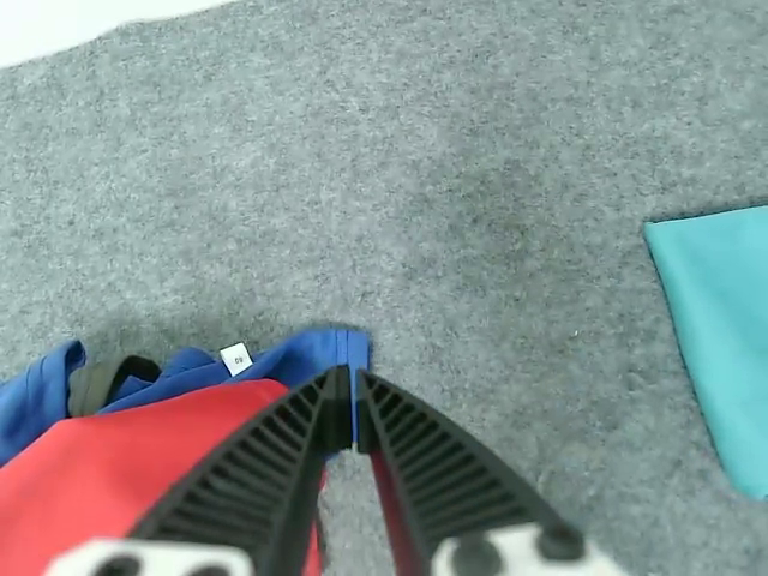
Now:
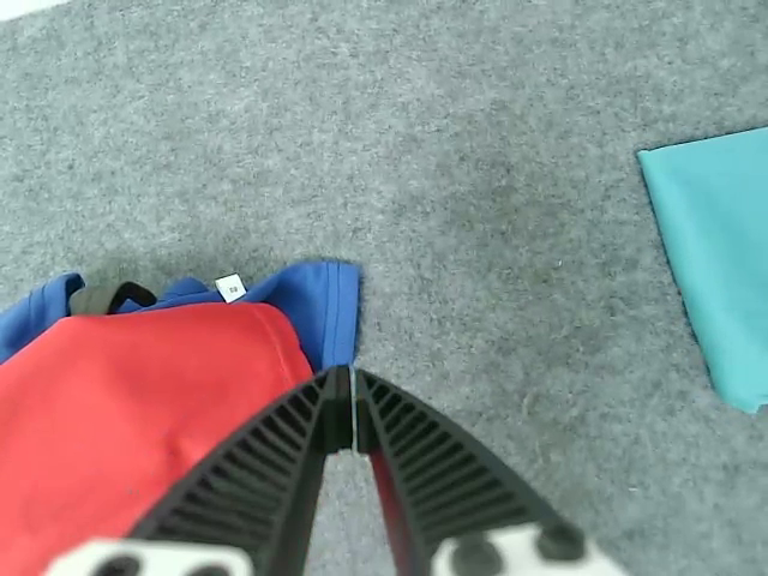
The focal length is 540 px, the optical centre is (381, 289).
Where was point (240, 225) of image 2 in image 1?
[246, 287]
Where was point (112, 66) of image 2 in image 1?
[114, 118]
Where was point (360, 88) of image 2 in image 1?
[370, 144]
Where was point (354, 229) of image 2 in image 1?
[363, 293]
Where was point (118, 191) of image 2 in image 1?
[119, 249]
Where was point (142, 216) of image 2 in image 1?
[144, 276]
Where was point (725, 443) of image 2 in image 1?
[747, 526]
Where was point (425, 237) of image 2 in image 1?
[436, 302]
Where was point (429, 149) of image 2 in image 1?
[440, 210]
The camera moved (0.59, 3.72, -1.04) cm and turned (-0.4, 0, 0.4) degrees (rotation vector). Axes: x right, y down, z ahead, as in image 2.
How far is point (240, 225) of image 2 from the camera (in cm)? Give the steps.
In image 1: (246, 287)
Lens distortion: small
With the camera's turn undone = (246, 287) rotated by (0.4, 0, -0.4) degrees = (246, 284)
Parallax in y = 284 − 225 = 59 px
Pixels from centre = 284 − 289 = -5 px
Depth = (focal length × move down − pixels from centre × move ahead) / parallax = (540 × 3.72 − (-5) × (-1.04)) / 59 = (2008.8 − 5.2) / 59 = 2003.6 / 59 = 34.0 cm
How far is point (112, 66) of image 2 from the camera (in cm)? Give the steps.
In image 1: (114, 118)
Lens distortion: small
With the camera's turn undone = (114, 118) rotated by (0.4, 0, -0.4) degrees = (112, 116)
Parallax in y = 116 − 66 = 50 px
Pixels from centre = 116 − 289 = -173 px
Depth = (focal length × move down − pixels from centre × move ahead) / parallax = (540 × 3.72 − (-173) × (-1.04)) / 50 = (2008.8 − 179.92) / 50 = 1828.88 / 50 = 36.6 cm
